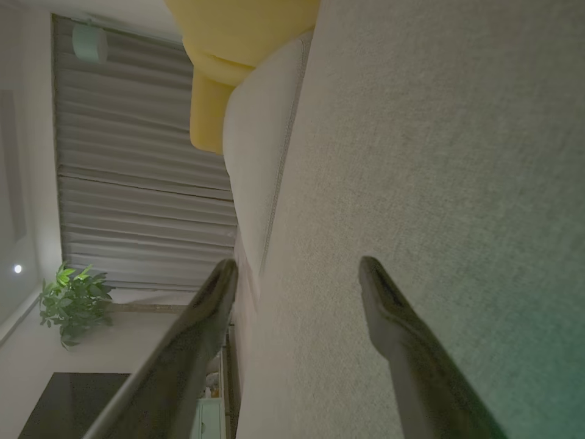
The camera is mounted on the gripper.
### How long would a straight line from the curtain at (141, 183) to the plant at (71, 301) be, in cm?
146.2

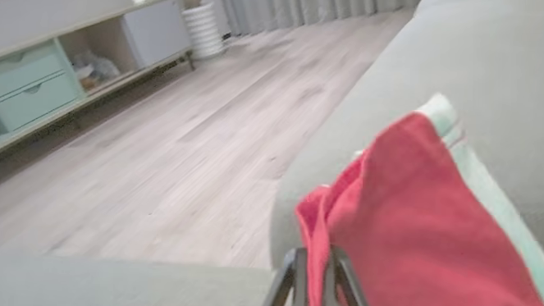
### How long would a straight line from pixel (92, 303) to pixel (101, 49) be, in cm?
266.9

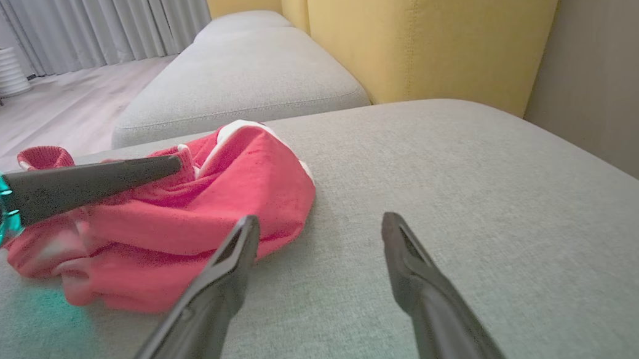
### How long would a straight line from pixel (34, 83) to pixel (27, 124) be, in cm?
156.5

